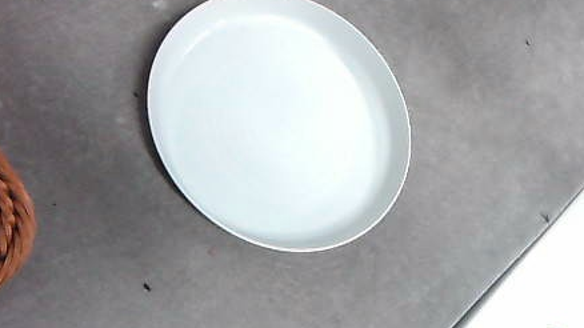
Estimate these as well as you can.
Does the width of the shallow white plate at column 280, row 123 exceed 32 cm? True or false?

false

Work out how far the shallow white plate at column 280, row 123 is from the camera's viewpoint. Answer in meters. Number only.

0.421

